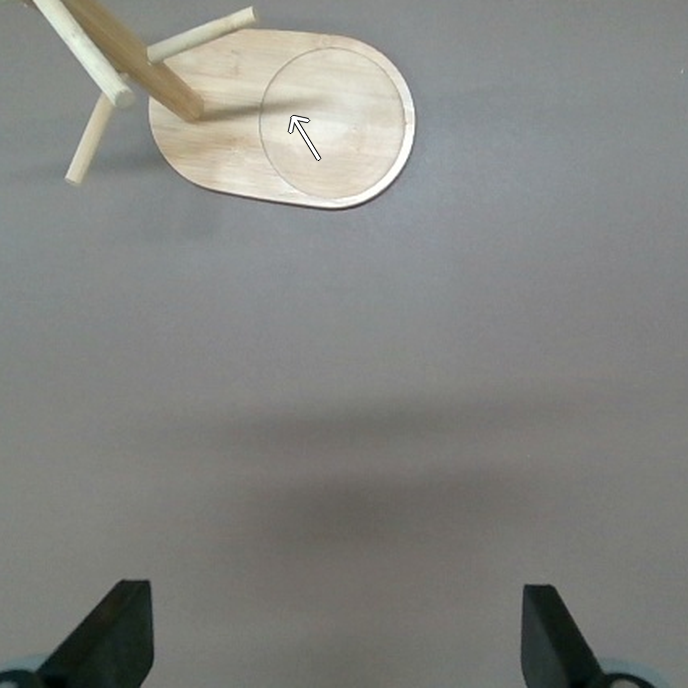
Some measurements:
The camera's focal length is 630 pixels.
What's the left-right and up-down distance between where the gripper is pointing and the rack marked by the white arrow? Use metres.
The move is 0.060 meters to the left and 0.228 meters up.
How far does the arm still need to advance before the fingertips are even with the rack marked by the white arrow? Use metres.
0.369 meters.
